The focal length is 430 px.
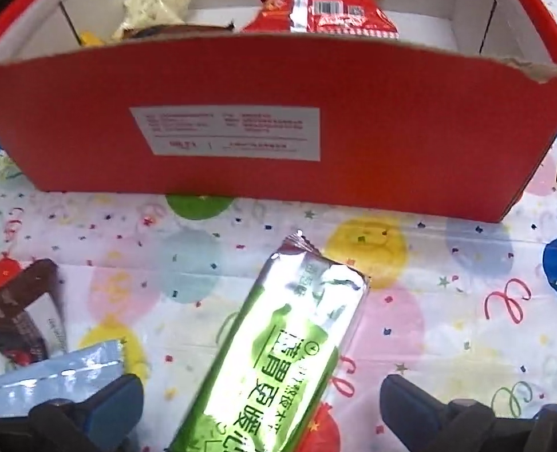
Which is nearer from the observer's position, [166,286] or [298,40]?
[298,40]

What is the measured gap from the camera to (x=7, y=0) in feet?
6.753

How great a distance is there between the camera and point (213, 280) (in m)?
0.206

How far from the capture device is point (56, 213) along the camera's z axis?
0.783 ft

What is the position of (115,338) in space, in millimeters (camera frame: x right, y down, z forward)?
(-80, 54, 194)

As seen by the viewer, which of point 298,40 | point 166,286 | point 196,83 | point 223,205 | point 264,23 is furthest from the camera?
point 264,23

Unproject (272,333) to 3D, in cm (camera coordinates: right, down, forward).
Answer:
(-0.2, 4.4, 17.0)

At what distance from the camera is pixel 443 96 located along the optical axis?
0.467ft

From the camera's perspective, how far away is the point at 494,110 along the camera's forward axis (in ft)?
0.465

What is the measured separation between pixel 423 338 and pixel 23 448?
16.5cm

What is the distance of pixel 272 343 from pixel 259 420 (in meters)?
0.032

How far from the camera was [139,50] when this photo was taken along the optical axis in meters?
0.141

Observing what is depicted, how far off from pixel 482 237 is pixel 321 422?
125 mm

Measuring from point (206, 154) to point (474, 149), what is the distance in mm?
121

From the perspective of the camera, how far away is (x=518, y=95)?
131 mm

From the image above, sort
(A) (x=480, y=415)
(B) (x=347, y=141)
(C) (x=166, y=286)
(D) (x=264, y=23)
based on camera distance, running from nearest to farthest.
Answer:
(A) (x=480, y=415), (B) (x=347, y=141), (C) (x=166, y=286), (D) (x=264, y=23)

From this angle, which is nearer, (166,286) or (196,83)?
(196,83)

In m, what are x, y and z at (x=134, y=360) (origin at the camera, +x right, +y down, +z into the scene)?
(-0.069, 0.063, 0.188)

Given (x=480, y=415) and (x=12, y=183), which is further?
(x=12, y=183)

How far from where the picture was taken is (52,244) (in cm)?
22.4

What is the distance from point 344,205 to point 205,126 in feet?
0.278

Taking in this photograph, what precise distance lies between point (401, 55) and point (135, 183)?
6.29 inches

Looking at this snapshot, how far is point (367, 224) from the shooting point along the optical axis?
0.216 meters
